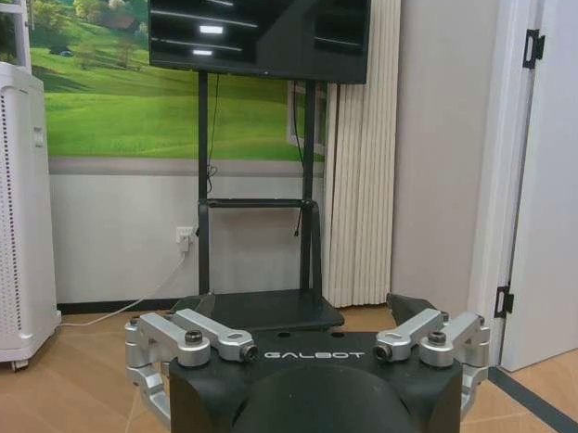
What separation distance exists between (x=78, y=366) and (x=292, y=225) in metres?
1.13

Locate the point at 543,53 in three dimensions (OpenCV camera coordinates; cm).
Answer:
(86.9, -55.9, 124.0)

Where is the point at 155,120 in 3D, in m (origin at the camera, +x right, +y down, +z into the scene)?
(-0.627, -0.454, 1.692)

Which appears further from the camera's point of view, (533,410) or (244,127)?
(244,127)

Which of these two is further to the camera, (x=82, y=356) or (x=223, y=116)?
(x=223, y=116)

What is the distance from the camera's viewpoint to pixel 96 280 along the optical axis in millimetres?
1740

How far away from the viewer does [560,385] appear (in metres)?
1.31

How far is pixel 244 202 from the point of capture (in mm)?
1675

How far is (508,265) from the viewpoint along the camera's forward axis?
1.35m

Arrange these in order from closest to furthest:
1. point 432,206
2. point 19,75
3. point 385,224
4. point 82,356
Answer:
point 19,75 < point 82,356 < point 432,206 < point 385,224

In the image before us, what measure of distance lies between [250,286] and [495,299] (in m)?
1.14

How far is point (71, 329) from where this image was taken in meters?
1.58

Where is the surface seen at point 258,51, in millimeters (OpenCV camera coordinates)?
(-129, -696, 1522)

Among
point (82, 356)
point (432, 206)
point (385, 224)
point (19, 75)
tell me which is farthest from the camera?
point (385, 224)

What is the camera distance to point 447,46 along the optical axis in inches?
59.19

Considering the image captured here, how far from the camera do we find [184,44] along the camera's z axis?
1438mm

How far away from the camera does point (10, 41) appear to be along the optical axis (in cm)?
150.5

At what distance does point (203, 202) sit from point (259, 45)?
708mm

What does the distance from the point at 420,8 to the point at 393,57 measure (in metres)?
0.23

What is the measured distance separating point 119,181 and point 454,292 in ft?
5.17

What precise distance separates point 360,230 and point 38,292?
1418mm

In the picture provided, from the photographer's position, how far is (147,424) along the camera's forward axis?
1.05m
